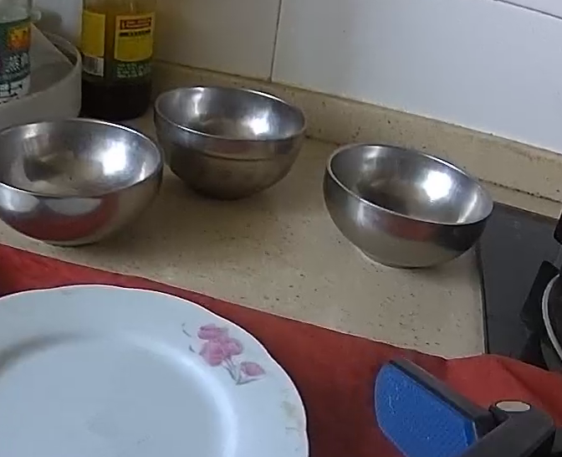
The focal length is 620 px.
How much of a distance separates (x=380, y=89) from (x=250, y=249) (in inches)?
9.94

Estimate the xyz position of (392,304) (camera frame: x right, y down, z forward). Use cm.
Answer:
(7.0, 4.6, 37.9)

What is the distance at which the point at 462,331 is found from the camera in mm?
364

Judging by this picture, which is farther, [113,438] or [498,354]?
[498,354]

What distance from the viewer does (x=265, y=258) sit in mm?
401

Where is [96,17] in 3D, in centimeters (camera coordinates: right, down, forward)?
(-15.9, -18.9, 51.0)

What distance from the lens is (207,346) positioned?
291mm

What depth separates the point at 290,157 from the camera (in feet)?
1.45

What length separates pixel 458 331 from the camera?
363 mm

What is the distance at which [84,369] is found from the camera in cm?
26.9

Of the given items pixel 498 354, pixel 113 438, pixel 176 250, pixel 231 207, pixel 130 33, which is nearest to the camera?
pixel 113 438

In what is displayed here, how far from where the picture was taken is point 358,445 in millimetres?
266

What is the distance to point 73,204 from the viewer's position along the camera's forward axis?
32.5 centimetres

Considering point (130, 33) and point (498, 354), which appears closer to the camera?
point (498, 354)

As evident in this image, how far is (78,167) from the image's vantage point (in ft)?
1.29

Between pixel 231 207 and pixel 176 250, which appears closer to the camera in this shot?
pixel 176 250

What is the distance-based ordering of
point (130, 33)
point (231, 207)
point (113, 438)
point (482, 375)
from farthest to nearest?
point (130, 33), point (231, 207), point (482, 375), point (113, 438)

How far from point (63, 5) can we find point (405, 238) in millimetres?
449

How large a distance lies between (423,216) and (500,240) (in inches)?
3.18

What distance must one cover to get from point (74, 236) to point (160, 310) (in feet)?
0.26

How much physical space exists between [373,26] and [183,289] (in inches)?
13.06

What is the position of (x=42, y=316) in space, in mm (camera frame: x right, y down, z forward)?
(-116, 44, 286)
